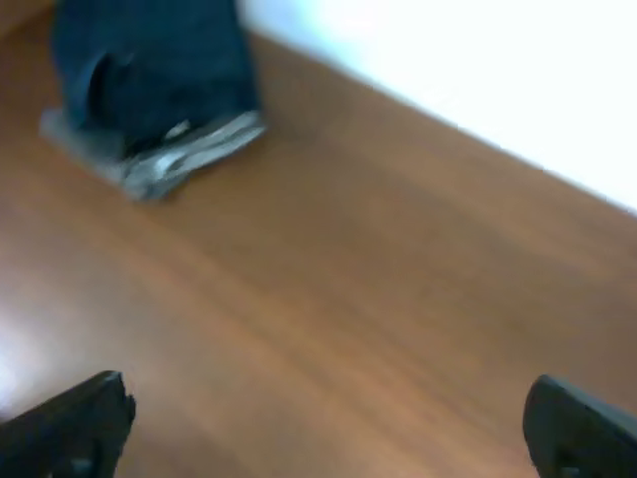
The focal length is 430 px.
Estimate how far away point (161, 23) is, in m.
0.60
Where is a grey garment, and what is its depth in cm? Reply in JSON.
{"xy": [149, 173], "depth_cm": 62.2}
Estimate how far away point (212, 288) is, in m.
0.58
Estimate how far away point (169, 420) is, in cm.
49.9
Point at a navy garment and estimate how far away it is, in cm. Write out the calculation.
Pixel: (151, 57)
Edge pixels: (60, 72), (252, 72)
Span in the image = 252 - 60 = 192 px
True span ≈ 25.2 cm
Distance from the camera = focal length × true span / span in the image = 430 × 25.2 / 192 = 56.4 cm
